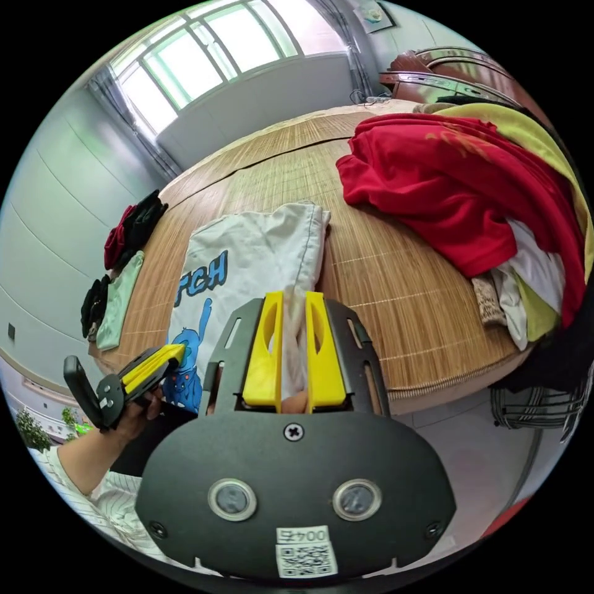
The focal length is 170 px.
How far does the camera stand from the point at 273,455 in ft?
0.131

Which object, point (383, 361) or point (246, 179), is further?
point (246, 179)

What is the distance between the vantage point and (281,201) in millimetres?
477

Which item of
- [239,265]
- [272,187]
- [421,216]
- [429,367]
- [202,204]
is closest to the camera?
[429,367]

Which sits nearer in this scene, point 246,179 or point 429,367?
point 429,367

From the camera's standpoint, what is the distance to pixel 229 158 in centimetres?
97.4

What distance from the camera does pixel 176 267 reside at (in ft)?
1.716

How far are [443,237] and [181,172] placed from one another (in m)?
3.584

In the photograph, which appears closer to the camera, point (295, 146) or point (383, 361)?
point (383, 361)

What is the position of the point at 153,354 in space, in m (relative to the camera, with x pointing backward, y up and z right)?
(-0.295, -0.115, -0.315)

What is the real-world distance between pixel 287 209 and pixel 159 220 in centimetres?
117.5

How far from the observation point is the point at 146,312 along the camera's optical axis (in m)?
0.491

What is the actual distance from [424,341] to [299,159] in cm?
78.5

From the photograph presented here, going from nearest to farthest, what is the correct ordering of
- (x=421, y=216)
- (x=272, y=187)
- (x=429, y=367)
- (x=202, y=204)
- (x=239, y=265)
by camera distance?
(x=429, y=367) → (x=421, y=216) → (x=239, y=265) → (x=272, y=187) → (x=202, y=204)

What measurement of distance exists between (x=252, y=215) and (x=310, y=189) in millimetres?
201

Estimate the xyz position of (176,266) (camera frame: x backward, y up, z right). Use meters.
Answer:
(-0.528, 0.125, -0.430)

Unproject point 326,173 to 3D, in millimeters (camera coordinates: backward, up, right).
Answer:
(-479, 425, 102)

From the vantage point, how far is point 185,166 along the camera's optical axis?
6.691 feet

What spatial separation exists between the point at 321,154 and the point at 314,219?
19.82 inches

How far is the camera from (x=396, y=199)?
262 millimetres

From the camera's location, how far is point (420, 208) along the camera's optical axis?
9.75 inches

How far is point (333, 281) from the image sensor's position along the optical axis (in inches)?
12.08

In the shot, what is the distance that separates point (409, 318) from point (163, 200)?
198.8 cm
